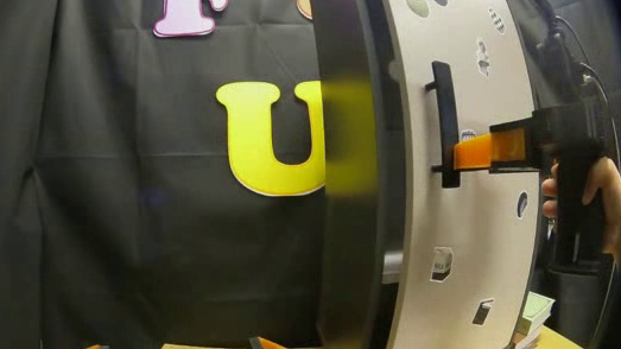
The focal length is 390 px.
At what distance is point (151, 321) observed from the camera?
3.028ft

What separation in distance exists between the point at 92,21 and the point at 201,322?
1.118m

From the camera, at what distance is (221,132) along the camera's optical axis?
3.211 ft

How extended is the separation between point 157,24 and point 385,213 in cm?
92.1

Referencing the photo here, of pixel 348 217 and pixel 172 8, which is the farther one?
pixel 172 8

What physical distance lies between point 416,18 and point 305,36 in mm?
640

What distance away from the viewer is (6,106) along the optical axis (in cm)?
78.0

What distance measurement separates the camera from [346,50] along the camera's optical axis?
25.54 inches

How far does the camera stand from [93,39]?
38.07 inches

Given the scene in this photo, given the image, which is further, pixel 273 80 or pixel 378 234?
pixel 273 80

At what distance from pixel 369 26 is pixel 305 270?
0.717 m

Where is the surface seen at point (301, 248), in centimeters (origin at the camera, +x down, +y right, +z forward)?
(22.2, -1.8, 99.6)

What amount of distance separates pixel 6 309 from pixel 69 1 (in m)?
1.175

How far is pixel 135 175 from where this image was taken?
0.933 meters

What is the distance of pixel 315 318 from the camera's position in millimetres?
1006

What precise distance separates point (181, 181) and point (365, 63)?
2.044ft

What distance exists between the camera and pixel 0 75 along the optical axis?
2.463 feet

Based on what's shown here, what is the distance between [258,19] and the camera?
1039 millimetres

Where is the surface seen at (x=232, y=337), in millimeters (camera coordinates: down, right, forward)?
(526, -187, 965)

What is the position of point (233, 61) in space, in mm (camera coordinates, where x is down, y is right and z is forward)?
(-364, -204, 1009)
